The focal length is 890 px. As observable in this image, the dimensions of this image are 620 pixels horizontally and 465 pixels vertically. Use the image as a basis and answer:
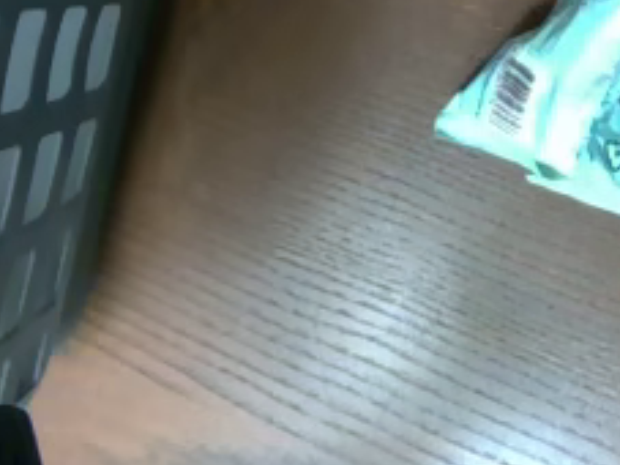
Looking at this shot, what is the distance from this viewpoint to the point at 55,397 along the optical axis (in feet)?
1.22

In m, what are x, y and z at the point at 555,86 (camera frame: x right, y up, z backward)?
(0.069, 0.041, -0.239)

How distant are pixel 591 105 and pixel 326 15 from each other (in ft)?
0.35

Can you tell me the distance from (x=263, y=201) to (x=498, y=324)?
0.09 meters

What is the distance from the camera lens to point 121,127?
327 mm

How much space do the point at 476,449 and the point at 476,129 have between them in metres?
0.12

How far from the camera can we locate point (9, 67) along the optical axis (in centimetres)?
22.3

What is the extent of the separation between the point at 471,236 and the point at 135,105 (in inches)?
5.12

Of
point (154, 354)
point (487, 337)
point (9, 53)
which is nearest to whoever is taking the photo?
point (9, 53)

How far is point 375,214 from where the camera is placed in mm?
313

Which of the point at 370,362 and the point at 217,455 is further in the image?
the point at 217,455

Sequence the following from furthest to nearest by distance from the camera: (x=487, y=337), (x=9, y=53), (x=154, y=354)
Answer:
(x=154, y=354) → (x=487, y=337) → (x=9, y=53)

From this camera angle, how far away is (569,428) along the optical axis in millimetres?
309

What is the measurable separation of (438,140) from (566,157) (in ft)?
0.21

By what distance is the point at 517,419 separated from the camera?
0.31 metres

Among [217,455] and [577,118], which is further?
[217,455]

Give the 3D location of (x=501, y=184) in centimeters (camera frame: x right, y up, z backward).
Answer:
(6.5, 1.6, -29.6)

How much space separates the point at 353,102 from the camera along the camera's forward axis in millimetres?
306

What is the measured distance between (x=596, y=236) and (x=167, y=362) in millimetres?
167

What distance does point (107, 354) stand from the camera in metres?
0.36

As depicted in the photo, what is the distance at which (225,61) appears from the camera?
1.039 ft

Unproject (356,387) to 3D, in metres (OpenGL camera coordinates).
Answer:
(0.018, -0.056, -0.330)
